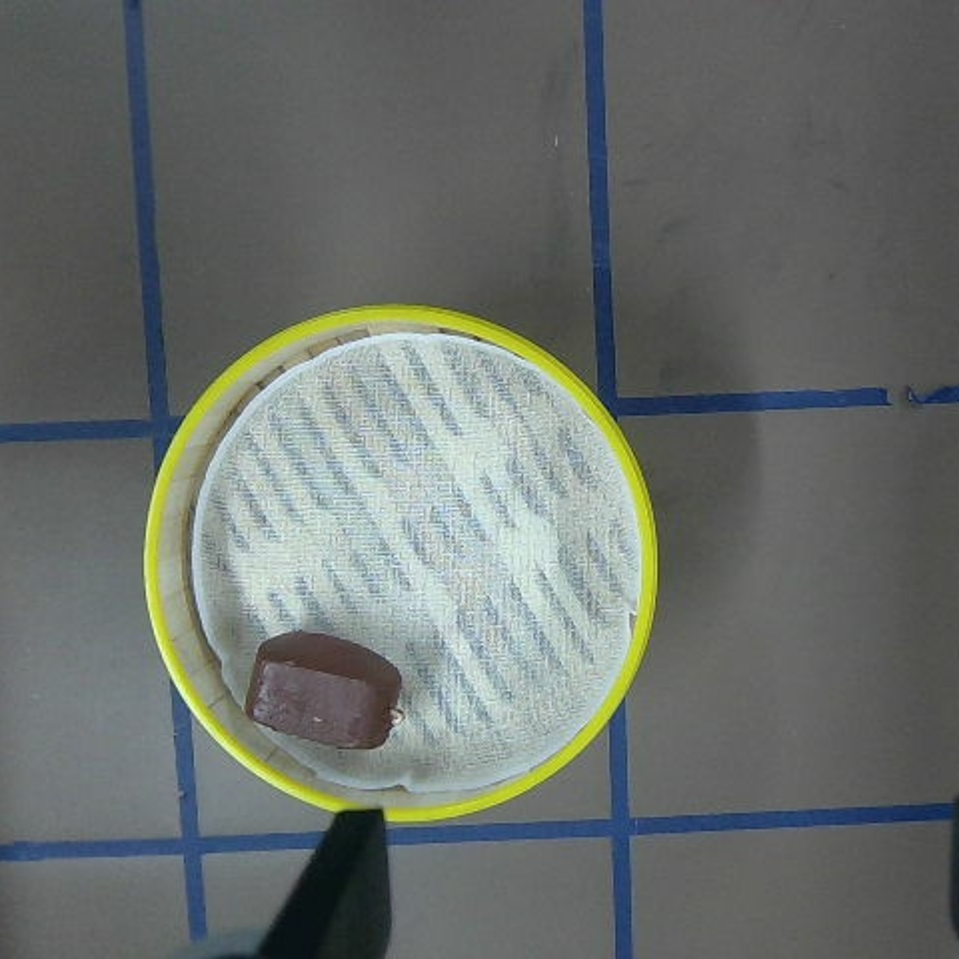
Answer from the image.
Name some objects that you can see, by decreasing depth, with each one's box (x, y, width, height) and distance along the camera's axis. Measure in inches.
1. white striped cloth: [192, 334, 449, 457], 16.8 in
2. brown chocolate candy: [244, 631, 158, 118], 16.5 in
3. round yellow-rimmed basket: [144, 306, 513, 515], 16.3 in

